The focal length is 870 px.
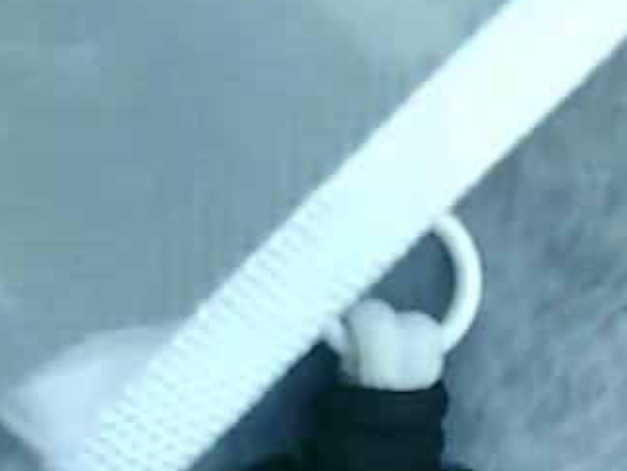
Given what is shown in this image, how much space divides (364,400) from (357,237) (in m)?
0.023

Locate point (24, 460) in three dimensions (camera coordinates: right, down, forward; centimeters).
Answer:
(-4.0, 3.1, 12.1)

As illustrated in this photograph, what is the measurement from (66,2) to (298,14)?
28 millimetres

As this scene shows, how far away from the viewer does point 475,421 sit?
11.8cm

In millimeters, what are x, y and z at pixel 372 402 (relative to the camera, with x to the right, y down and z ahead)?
(7, 20, 105)

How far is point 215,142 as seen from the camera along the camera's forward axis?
114 millimetres

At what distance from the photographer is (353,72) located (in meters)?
0.112

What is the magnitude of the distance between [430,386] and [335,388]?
0.012 m

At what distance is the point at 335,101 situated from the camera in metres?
0.112

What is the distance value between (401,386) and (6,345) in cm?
5.4

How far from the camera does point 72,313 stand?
0.118m

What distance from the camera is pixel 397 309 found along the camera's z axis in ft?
0.388

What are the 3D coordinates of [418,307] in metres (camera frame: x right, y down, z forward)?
(0.014, 0.010, 0.118)

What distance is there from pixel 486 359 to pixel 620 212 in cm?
2.6

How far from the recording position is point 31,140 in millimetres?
115

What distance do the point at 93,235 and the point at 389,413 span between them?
45mm

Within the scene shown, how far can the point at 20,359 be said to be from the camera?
0.390ft

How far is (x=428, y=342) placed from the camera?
0.108m
